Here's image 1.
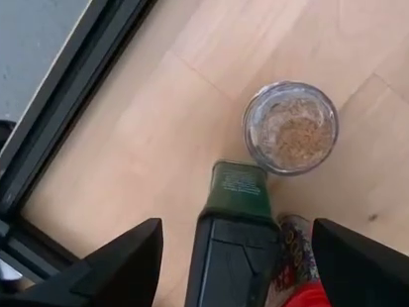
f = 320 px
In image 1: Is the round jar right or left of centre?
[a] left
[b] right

[b] right

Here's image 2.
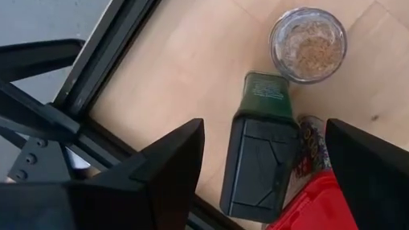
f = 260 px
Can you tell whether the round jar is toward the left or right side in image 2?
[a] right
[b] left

[a] right

